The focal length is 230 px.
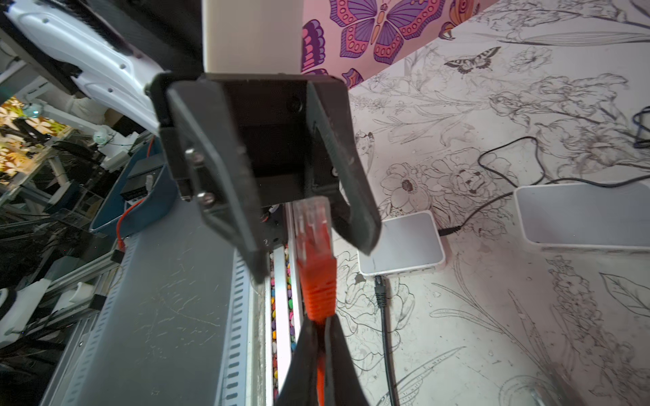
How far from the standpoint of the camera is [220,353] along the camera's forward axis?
1.127 feet

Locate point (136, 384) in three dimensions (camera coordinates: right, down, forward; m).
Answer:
(-0.302, 0.291, 0.380)

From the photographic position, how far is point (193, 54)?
15.4 cm

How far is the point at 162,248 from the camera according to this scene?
553mm

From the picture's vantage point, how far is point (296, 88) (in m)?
0.115

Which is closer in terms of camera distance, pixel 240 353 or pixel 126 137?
pixel 240 353

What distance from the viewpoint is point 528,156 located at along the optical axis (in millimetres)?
301

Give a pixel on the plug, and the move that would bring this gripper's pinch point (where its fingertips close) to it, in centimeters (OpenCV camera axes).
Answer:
(312, 231), offset (-0.1, -4.0, -1.6)

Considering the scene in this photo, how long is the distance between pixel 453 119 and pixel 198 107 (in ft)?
1.365

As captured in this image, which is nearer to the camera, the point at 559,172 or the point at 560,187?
the point at 560,187

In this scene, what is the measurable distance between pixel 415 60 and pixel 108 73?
54.3cm

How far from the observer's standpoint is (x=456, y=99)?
1.330 ft

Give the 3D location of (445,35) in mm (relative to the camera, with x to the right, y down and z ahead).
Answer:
(286, -342, 515)

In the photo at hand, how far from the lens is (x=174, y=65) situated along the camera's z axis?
0.158 metres

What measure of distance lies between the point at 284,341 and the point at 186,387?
6.68 inches

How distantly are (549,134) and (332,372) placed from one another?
1.329 feet

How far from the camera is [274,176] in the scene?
0.440 feet

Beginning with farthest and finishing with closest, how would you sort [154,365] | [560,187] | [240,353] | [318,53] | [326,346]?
[318,53] > [154,365] > [240,353] > [560,187] > [326,346]
